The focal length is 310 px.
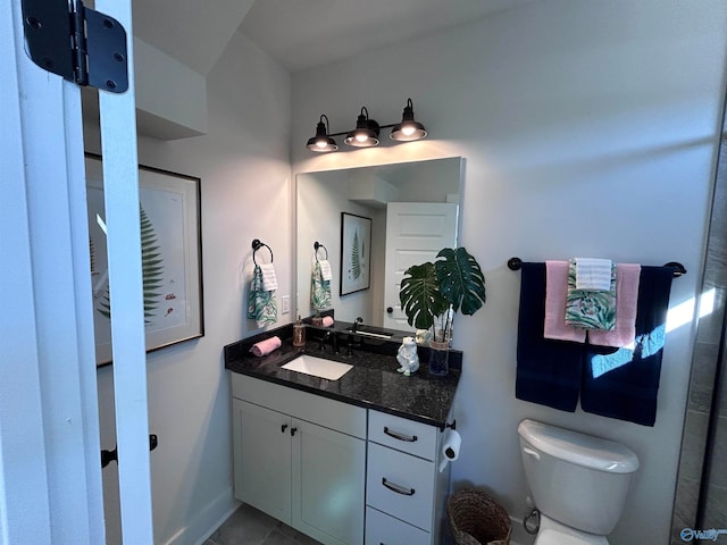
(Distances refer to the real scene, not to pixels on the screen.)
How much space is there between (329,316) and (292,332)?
0.93 feet

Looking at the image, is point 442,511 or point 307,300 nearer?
point 442,511

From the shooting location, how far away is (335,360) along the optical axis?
1825 millimetres

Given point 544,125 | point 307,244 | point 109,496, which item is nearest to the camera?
point 109,496

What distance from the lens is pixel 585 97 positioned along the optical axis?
1.37 meters

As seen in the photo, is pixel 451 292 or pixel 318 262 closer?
pixel 451 292

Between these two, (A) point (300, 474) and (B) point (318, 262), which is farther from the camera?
(B) point (318, 262)

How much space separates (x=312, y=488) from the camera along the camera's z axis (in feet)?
4.96

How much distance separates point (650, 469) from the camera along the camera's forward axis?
1.36 m

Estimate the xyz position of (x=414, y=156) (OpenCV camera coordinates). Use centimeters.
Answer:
(29, -66, 172)

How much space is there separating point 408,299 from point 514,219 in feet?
2.18

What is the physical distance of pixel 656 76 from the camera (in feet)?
4.17

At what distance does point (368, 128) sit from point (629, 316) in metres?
1.54

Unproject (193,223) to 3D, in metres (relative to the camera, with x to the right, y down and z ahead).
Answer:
(-0.81, -0.24, 1.45)

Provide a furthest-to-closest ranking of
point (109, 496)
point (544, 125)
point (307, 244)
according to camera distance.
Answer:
point (307, 244), point (544, 125), point (109, 496)

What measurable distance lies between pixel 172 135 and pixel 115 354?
1110 millimetres

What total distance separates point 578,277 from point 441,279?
572mm

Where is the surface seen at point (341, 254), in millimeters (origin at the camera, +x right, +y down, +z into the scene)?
(-150, -119, 2066)

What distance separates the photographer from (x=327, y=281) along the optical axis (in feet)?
6.89

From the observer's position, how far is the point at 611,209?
1361 millimetres

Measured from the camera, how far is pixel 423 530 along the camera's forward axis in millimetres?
1276

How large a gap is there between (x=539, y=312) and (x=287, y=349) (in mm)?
1450

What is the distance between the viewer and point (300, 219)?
207 centimetres
